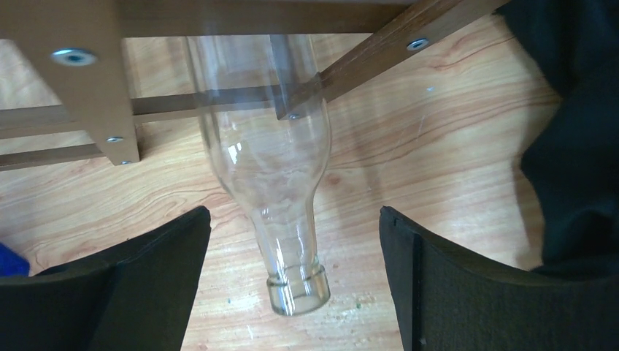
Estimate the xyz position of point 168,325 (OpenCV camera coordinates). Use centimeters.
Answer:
(-4.6, 5.0, 10.3)

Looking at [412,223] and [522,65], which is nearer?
[412,223]

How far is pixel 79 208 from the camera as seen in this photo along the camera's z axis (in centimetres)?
29.7

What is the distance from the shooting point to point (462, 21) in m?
0.10

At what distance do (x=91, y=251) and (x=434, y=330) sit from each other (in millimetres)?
321

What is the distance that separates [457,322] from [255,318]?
20.2cm

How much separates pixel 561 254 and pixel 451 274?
0.12m

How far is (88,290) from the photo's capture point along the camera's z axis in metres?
0.07

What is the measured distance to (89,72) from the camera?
86 millimetres

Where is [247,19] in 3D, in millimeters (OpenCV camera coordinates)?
(-17, -43, 88)

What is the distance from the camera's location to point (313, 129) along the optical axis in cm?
13.9

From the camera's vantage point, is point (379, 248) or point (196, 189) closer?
point (379, 248)

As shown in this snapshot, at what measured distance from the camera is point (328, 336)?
0.735ft

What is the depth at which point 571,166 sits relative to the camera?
0.483 feet

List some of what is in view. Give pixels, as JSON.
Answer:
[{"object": "clear glass wine bottle", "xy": [266, 168]}]

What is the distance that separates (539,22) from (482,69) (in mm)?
34

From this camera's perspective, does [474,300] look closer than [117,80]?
Yes

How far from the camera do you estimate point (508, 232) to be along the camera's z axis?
0.597 feet
